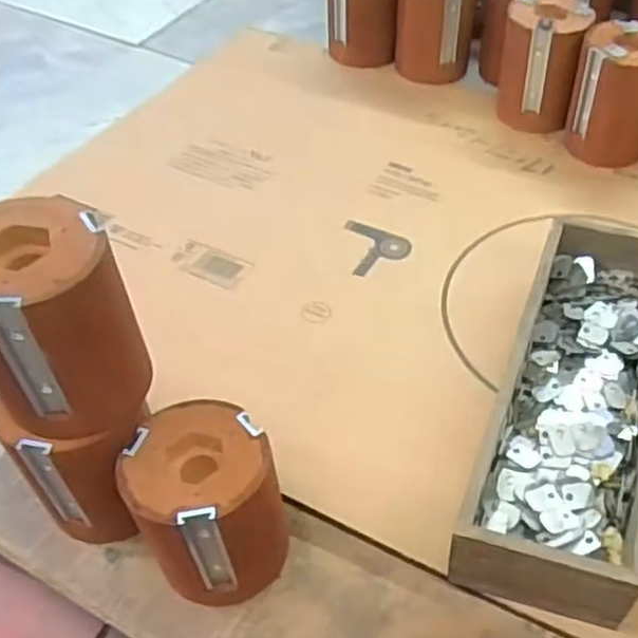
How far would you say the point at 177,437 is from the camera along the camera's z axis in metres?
0.39

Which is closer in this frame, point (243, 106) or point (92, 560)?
point (92, 560)

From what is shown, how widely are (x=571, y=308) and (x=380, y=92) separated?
36.7 cm

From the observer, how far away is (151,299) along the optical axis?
572mm

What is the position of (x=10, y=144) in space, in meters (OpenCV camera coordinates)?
(-0.288, -0.161, 0.745)

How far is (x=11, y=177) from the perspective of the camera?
28.05 inches

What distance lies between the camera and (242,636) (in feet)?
1.35

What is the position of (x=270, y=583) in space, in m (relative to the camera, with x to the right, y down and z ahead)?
(-0.029, 0.160, 0.428)

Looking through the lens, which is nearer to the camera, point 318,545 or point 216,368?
point 318,545

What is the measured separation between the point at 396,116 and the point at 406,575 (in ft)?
1.59

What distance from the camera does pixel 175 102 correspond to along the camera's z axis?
0.78 metres

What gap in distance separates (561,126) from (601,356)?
11.65 inches

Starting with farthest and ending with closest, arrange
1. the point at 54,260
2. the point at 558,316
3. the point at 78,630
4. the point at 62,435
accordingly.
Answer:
the point at 78,630, the point at 558,316, the point at 62,435, the point at 54,260

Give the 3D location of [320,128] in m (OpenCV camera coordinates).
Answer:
(0.004, -0.186, 0.747)

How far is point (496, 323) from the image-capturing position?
1.781 feet

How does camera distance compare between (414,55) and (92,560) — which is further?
(414,55)

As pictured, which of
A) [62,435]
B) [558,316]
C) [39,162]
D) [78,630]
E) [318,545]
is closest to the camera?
[62,435]

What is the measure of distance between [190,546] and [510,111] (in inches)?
20.81

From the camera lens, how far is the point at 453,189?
0.67m

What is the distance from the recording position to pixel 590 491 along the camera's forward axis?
0.40 meters

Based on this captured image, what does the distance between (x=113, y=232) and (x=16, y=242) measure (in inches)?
11.39

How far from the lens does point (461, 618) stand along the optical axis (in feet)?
1.33

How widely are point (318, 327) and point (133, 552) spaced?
0.687ft
